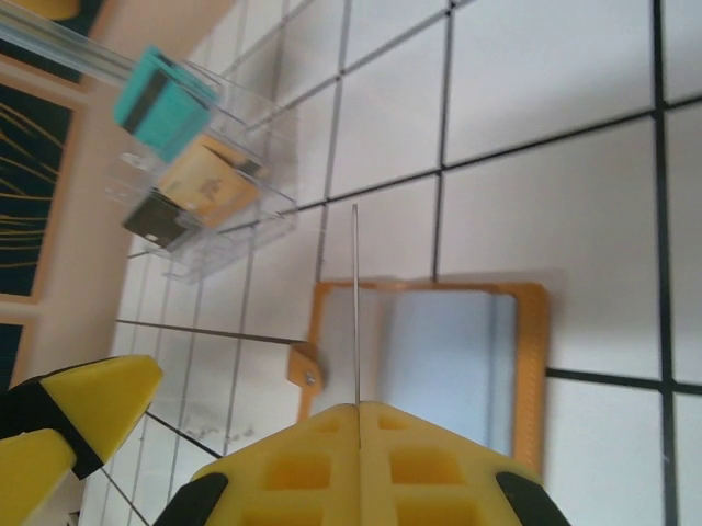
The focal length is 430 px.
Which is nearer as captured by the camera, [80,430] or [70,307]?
[80,430]

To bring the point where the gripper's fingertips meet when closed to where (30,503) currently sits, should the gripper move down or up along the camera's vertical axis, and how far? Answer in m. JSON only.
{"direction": "down", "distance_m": 0.037}

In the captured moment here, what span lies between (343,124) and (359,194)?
0.062m

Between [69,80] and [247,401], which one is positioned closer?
[247,401]

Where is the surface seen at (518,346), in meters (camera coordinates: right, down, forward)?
(0.070, 0.033, 0.182)

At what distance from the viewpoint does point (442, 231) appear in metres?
0.225

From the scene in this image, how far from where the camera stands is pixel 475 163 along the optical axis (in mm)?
217

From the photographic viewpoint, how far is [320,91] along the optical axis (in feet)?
1.115

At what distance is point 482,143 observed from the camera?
8.51 inches

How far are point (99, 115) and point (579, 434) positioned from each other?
2.675 feet

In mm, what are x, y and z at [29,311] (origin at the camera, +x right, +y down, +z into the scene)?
(-480, 66, 640)

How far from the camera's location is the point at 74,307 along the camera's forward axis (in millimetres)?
673

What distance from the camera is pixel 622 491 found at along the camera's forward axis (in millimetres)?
147

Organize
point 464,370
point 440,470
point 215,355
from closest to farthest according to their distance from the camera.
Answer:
point 440,470 → point 464,370 → point 215,355

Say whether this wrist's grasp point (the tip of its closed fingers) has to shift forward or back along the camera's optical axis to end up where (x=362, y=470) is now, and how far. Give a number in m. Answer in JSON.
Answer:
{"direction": "back", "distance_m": 0.030}

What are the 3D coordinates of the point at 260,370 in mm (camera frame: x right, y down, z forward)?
(-69, 79, 332)

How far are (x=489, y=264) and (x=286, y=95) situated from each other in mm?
264

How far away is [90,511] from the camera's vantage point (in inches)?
23.14

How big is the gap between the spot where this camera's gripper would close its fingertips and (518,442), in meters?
0.109

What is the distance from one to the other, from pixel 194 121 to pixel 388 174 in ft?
0.528

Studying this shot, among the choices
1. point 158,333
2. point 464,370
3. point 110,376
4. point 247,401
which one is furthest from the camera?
point 158,333

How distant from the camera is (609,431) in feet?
0.500

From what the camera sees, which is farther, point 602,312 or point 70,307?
point 70,307

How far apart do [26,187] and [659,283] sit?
0.789 metres

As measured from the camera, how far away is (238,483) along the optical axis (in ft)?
0.199

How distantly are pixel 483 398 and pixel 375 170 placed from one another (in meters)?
0.152

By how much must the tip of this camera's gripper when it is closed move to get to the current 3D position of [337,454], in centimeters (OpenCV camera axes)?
(-0.4, -0.5, -2.4)
